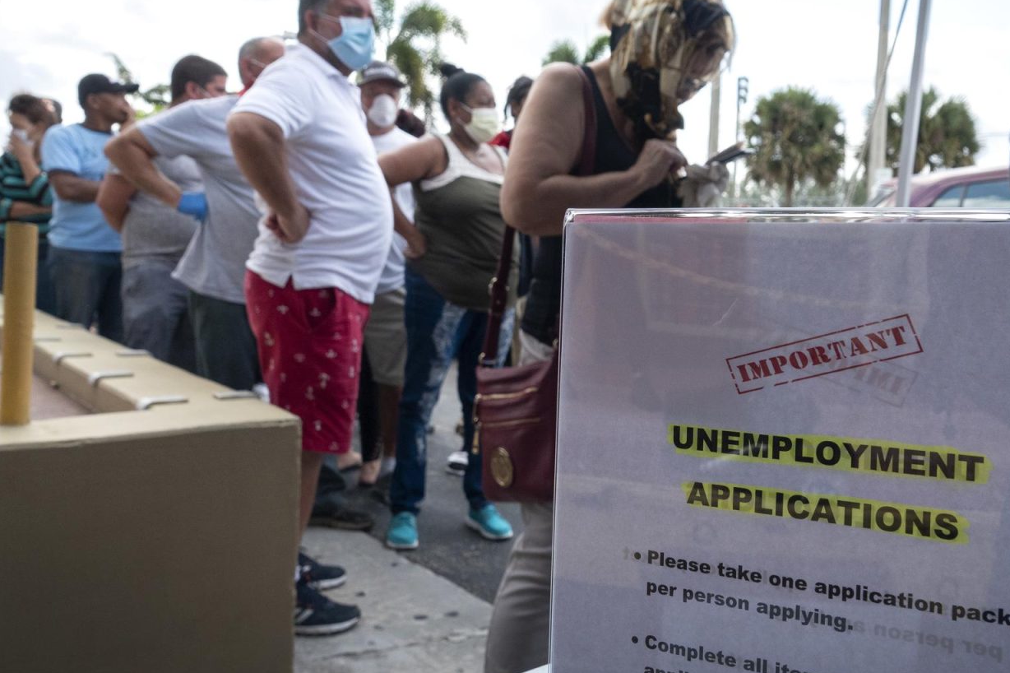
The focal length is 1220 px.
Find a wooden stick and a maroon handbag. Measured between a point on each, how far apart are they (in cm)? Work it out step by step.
Wooden stick: at (19, 324), depth: about 251.5 cm
Maroon handbag: at (522, 387), depth: about 236.4 cm
Difference across the image: about 105.6 cm
Depth difference = 251.5 - 236.4 = 15.1 cm
Straight-line distance = sqrt(difference across the image^2 + depth difference^2) = sqrt(105.6^2 + 15.1^2) = 106.7 cm
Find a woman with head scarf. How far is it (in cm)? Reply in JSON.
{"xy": [596, 176], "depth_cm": 255.9}
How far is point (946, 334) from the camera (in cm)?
119.8
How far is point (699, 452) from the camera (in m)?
1.265
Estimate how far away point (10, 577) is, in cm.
253.4
